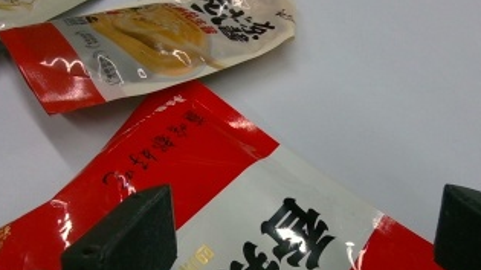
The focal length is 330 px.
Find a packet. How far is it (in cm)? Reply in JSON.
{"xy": [96, 58], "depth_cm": 14.4}
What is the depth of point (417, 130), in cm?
18.3
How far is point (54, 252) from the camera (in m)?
0.099
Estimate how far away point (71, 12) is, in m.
0.200
